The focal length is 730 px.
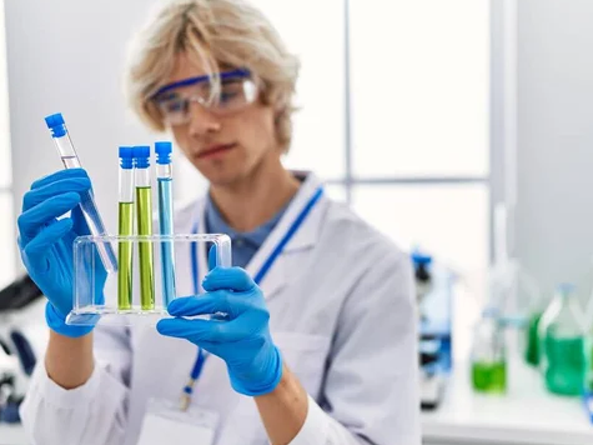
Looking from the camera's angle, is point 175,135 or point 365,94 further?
point 365,94

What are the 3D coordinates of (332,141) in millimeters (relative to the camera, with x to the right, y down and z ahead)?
(105, -233, 2127)

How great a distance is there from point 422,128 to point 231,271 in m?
1.41

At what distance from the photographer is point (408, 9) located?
6.66 feet

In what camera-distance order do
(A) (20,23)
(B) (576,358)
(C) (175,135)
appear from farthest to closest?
(B) (576,358) > (C) (175,135) > (A) (20,23)

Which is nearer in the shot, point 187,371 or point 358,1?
point 187,371

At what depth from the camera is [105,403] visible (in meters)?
1.10

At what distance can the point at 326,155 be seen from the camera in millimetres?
2132

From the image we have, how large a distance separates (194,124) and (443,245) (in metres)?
1.20

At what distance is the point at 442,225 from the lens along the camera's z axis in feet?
6.82

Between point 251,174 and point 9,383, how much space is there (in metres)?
0.69

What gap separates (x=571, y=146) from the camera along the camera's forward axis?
1.85m

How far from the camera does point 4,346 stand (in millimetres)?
1409

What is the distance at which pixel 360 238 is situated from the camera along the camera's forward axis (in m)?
1.16

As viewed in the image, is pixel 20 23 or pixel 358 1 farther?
pixel 358 1

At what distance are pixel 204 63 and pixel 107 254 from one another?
1.23 feet

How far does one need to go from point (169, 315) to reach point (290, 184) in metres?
0.55

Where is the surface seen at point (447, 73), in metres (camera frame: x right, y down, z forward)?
(0.42, -0.41, 2.03)

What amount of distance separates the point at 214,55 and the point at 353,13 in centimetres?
110

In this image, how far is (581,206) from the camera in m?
1.86

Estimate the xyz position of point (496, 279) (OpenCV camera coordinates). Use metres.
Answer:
(0.53, 0.15, 1.93)

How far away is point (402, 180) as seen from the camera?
210 cm

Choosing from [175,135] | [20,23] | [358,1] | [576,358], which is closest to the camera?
[20,23]
